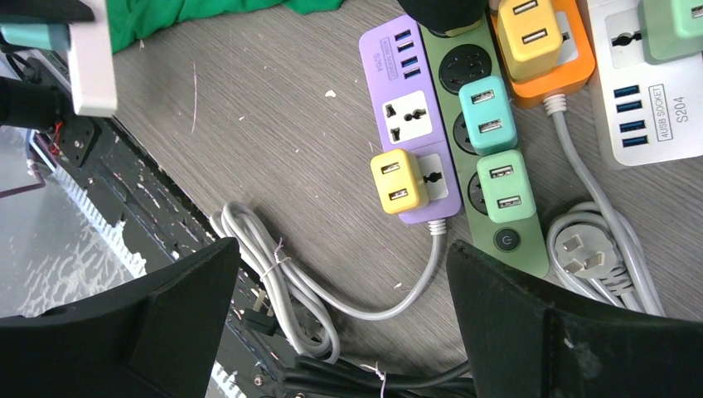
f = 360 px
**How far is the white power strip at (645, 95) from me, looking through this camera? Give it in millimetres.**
213 mm

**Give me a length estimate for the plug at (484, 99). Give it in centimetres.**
4.3 cm

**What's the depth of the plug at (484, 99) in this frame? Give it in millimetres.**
208 mm

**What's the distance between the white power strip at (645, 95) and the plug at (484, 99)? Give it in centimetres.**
9.9 cm

